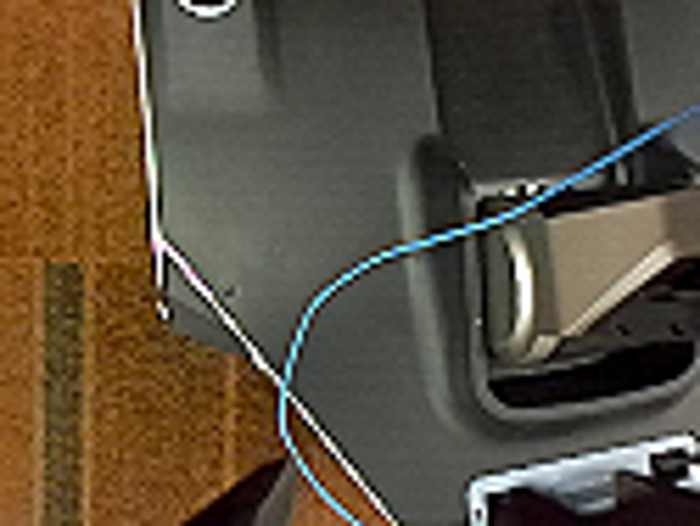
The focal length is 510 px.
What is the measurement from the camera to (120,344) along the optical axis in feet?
2.15

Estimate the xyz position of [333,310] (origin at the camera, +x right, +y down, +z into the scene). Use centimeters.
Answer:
(-1.3, 3.7, 39.5)

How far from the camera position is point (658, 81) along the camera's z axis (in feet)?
1.50

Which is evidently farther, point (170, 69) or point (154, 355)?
point (154, 355)

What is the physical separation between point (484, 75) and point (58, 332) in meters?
0.58

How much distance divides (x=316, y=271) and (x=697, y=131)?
37.7cm

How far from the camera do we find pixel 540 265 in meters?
0.32

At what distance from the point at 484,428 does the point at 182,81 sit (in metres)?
0.36

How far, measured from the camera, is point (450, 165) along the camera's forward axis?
39.4cm

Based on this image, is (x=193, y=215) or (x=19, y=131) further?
(x=19, y=131)

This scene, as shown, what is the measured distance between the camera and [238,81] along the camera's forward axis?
1.284ft

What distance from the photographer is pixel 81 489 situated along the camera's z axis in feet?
2.17

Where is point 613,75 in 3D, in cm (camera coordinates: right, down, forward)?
(24.3, -17.4, 46.3)

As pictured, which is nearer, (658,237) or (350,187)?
(658,237)

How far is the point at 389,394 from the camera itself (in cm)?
40.4

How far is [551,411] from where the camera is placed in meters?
0.39

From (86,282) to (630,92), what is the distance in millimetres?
639
